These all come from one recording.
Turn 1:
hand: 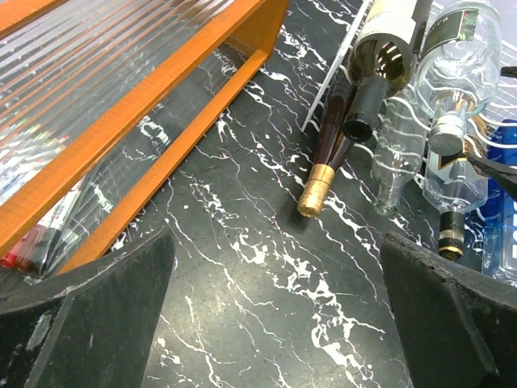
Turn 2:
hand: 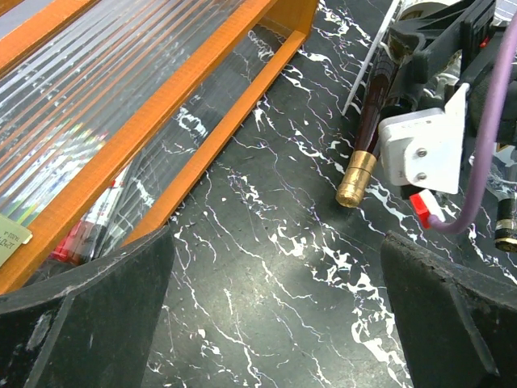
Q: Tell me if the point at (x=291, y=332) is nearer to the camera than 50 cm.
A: yes
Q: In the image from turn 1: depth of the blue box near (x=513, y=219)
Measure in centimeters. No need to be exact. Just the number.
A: 43
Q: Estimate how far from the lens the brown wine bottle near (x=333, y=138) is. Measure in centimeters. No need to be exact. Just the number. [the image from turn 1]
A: 45
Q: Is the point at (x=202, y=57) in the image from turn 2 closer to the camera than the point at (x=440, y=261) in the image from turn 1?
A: no
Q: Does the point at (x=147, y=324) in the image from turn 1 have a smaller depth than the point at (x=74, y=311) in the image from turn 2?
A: no
